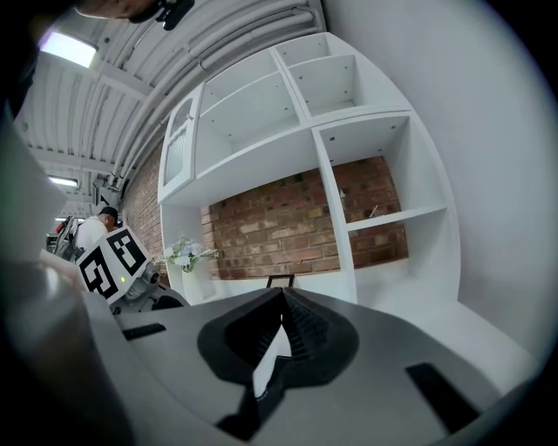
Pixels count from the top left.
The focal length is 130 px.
Checking the spot at pixel 333,267 against the spot at pixel 275,194, the farther from the camera turns out to be the spot at pixel 275,194.
The camera sees the spot at pixel 227,206 at a depth of 28 inches.
The estimated depth of the spot at pixel 376,170 from the camera is 19 inches.
In this image, the depth of the spot at pixel 388,174 is roughly 18 inches.
Measured from the camera, the farther of the spot at pixel 275,167 and the spot at pixel 282,129 is the spot at pixel 282,129.
